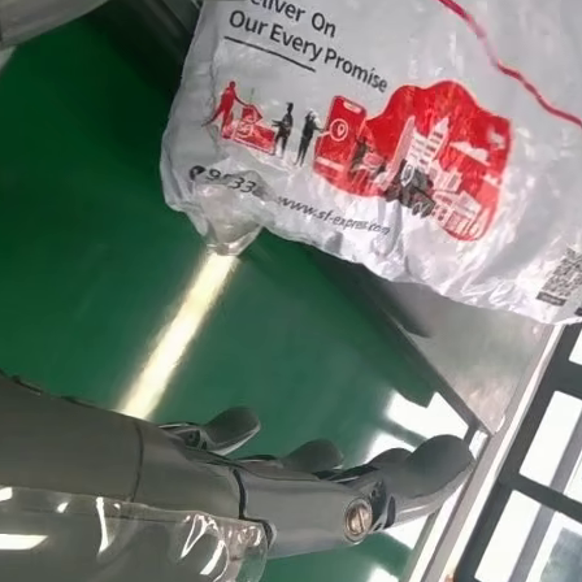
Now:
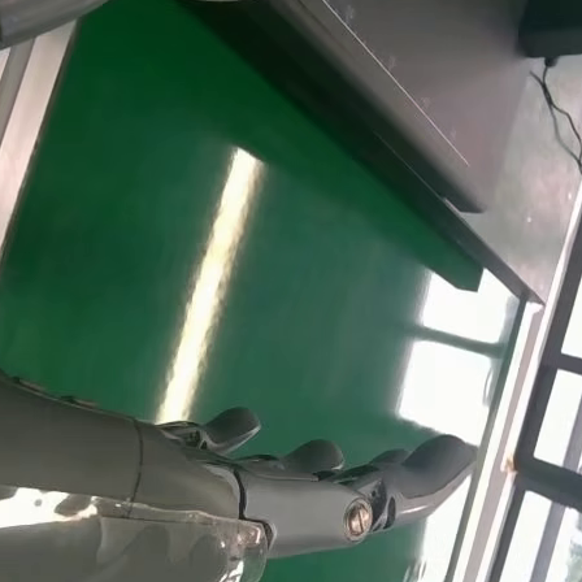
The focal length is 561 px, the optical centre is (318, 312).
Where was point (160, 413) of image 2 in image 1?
hidden
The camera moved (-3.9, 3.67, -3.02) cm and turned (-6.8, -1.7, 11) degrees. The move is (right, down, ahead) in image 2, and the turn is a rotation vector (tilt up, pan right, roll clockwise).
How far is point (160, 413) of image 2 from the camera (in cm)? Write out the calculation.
In image 1: hidden, so can't triangulate
Depth ~ 37.8 cm
